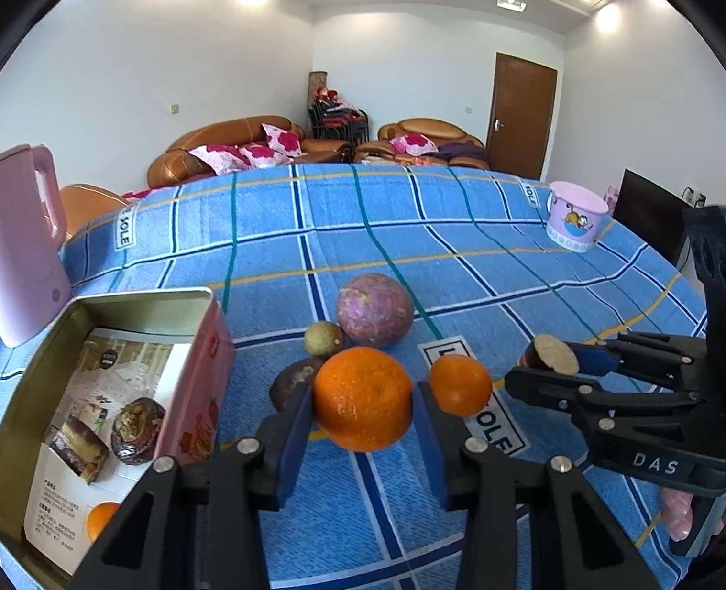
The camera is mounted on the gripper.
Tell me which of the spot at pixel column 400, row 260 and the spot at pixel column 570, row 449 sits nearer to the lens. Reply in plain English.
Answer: Comparing how far the spot at pixel column 400, row 260 and the spot at pixel column 570, row 449 are from the camera, the nearer is the spot at pixel column 570, row 449.
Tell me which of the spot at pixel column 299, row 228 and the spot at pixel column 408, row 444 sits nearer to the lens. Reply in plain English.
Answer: Comparing how far the spot at pixel column 299, row 228 and the spot at pixel column 408, row 444 are from the camera, the nearer is the spot at pixel column 408, row 444.
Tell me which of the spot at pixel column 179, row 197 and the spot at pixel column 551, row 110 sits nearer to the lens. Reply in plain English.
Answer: Comparing how far the spot at pixel column 179, row 197 and the spot at pixel column 551, row 110 are from the camera, the nearer is the spot at pixel column 179, row 197.
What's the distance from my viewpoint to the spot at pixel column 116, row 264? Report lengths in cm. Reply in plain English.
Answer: Along the camera's viewing axis, the spot at pixel column 116, row 264 is 27.1 cm out.
